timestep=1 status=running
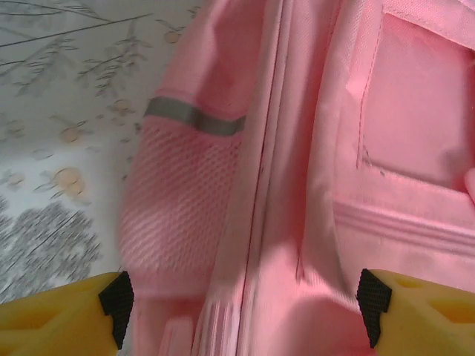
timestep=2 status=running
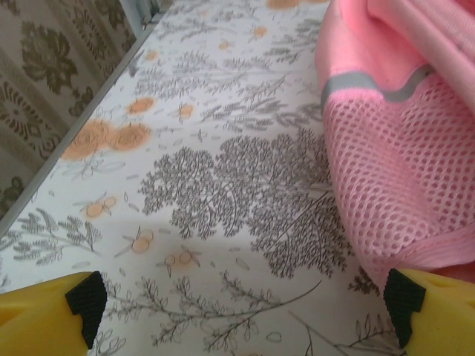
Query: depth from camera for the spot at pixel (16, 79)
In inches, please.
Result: 10.7 inches
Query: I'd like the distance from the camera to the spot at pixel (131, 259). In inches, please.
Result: 6.6 inches
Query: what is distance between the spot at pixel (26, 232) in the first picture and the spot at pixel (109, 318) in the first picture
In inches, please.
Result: 4.3 inches
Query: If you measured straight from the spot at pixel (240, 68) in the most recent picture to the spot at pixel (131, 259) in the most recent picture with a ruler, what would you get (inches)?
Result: 7.5 inches
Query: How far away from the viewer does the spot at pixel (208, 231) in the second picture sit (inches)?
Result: 6.8 inches
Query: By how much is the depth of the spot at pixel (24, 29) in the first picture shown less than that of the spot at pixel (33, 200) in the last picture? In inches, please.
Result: 2.0 inches
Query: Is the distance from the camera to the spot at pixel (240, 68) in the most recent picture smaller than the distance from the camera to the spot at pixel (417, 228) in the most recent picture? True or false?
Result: false
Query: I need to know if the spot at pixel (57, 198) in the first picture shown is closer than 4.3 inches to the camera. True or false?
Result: false
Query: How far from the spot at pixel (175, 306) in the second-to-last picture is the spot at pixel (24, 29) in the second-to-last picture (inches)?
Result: 6.7 inches
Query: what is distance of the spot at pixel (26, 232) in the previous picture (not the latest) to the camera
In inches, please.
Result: 6.1 inches
